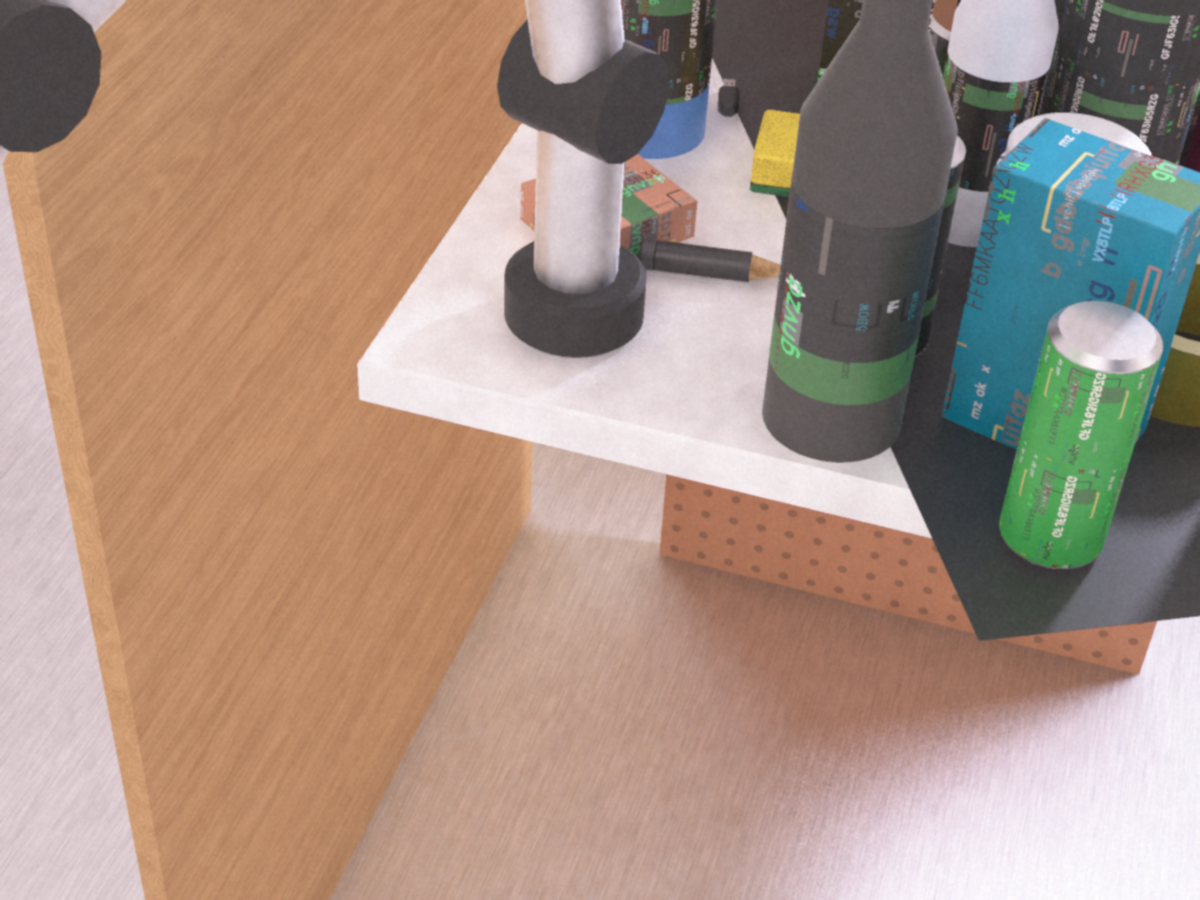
(1) Depth order question: does the plug @ (728, 98) come after the can @ (1079, 433) going away from the camera? True or false?
Solution: true
(2) Depth order question: does the box @ (1065, 253) come after the spot at pixel (728, 107) going away from the camera? True or false?
Solution: false
(3) Depth order question: does the spot at pixel (865, 668) come after the marker @ (705, 261) going away from the camera? True or false?
Solution: true
(4) Depth order question: does the spot at pixel (295, 416) come after the spot at pixel (955, 292) going away from the camera? True or false?
Solution: true
(5) Depth order question: does the spot at pixel (623, 893) come after the spot at pixel (951, 311) going away from the camera? True or false?
Solution: true
(6) I want to know how far the spot at pixel (762, 178) is from the camera. (in inches) Round it.
Solution: 47 in
